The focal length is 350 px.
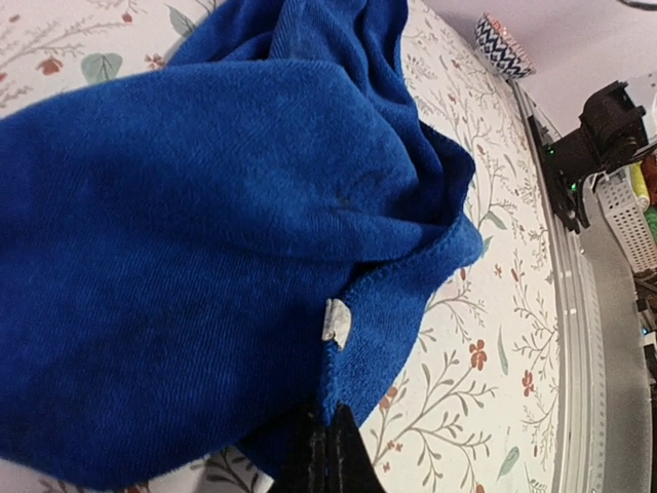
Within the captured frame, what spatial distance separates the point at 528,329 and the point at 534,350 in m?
0.017

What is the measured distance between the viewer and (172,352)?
9.3 cm

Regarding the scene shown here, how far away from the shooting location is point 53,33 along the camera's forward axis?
0.358 ft

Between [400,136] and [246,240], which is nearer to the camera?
[246,240]

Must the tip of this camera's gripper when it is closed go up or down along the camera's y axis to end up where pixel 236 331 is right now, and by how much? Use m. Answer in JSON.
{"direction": "up", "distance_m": 0.024}

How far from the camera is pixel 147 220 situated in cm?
9.3

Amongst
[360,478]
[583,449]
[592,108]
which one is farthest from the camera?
[592,108]

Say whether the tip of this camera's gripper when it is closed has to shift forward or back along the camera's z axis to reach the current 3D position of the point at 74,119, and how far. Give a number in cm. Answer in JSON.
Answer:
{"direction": "back", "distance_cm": 2.1}

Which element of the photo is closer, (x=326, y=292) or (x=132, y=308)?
(x=132, y=308)

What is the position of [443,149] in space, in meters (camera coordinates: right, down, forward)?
(0.065, -0.051, 0.181)

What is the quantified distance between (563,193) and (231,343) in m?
0.428

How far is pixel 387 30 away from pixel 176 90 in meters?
0.173

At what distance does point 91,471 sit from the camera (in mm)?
67

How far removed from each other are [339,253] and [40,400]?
0.108 m

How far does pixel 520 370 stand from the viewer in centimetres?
19.6

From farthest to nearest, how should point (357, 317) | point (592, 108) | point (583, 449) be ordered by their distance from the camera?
point (592, 108)
point (583, 449)
point (357, 317)

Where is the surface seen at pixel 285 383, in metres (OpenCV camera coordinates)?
(-0.013, 0.046, 0.105)

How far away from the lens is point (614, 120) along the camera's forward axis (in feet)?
0.968

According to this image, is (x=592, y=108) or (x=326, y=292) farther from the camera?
(x=592, y=108)

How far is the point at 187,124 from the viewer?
8.5 cm

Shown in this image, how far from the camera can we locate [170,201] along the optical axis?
9.2 centimetres

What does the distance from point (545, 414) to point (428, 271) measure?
16.9 centimetres

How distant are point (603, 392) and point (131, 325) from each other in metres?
0.422

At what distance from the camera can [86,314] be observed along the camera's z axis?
84 millimetres

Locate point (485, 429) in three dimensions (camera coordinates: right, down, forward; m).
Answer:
(0.087, 0.103, 0.158)

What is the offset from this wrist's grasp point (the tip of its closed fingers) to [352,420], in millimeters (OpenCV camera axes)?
(7, -7, -13)

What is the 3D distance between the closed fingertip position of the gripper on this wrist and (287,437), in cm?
1.7
